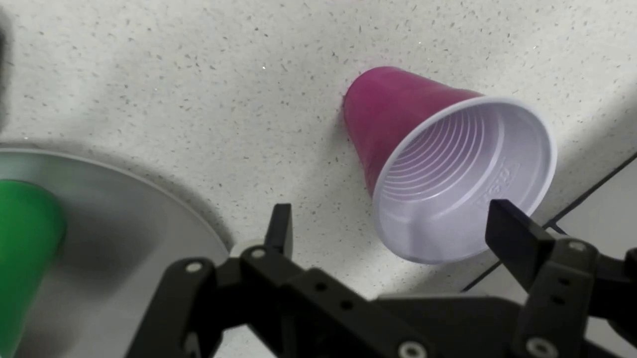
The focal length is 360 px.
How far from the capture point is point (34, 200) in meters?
0.232

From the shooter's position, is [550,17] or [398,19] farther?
[550,17]

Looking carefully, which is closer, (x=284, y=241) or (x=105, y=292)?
(x=284, y=241)

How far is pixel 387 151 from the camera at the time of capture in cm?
15.5

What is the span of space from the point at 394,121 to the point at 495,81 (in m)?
0.160

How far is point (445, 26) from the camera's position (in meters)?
0.250

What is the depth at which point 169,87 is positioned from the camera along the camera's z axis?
232 millimetres

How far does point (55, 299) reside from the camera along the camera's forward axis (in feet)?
0.958

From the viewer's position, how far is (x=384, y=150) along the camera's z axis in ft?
0.520

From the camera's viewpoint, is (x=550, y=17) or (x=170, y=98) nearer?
(x=170, y=98)

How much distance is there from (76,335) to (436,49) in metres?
0.377

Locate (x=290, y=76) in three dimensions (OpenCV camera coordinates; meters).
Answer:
(-0.021, -0.066, 0.245)

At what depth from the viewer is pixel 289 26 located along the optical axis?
0.228 meters

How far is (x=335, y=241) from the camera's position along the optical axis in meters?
0.329

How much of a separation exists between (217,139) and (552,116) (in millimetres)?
276

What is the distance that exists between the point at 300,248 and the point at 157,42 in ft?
0.648

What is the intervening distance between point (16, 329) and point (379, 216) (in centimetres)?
19.1

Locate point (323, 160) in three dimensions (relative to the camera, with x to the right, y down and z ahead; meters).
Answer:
(0.001, -0.011, 0.283)

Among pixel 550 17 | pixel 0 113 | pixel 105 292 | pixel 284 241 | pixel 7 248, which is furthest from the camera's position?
pixel 105 292

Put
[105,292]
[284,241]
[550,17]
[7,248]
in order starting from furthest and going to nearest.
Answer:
[105,292] → [550,17] → [7,248] → [284,241]

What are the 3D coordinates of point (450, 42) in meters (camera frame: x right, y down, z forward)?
(0.091, -0.093, 0.256)

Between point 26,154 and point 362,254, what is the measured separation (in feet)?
0.874

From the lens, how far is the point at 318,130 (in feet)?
0.882
